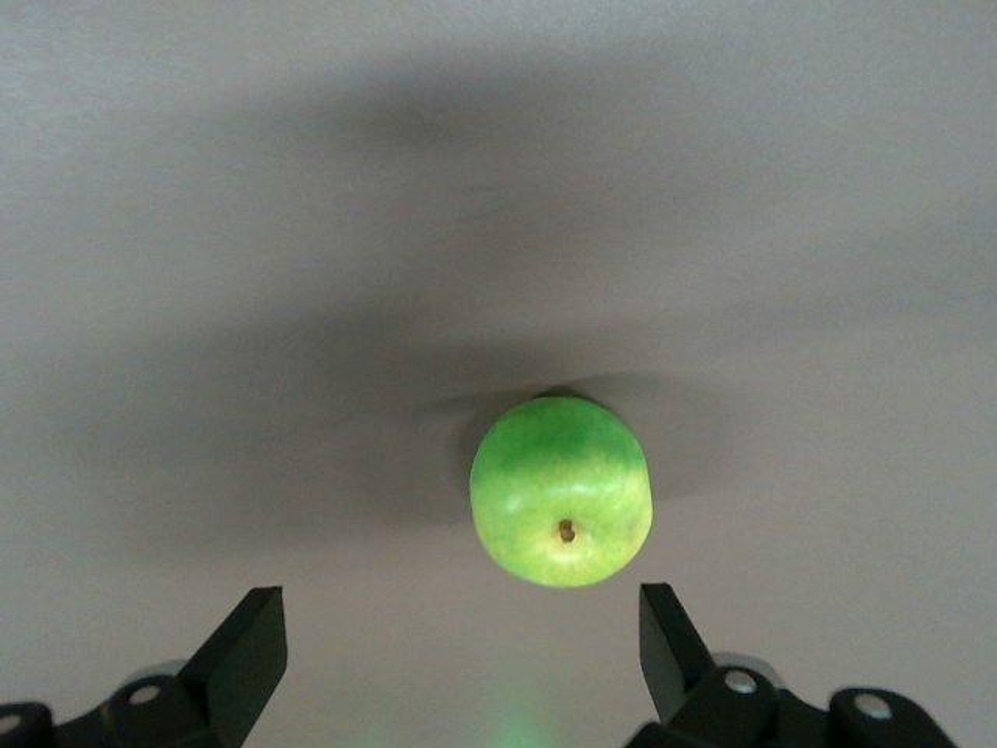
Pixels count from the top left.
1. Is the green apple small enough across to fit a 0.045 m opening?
no
